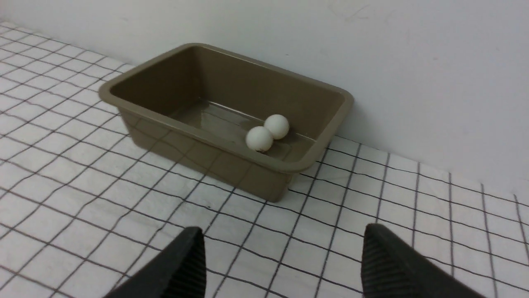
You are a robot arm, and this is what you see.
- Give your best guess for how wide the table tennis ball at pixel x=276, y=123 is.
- I'd say 3.4 cm.
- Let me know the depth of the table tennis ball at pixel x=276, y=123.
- Maybe 58.5 cm.
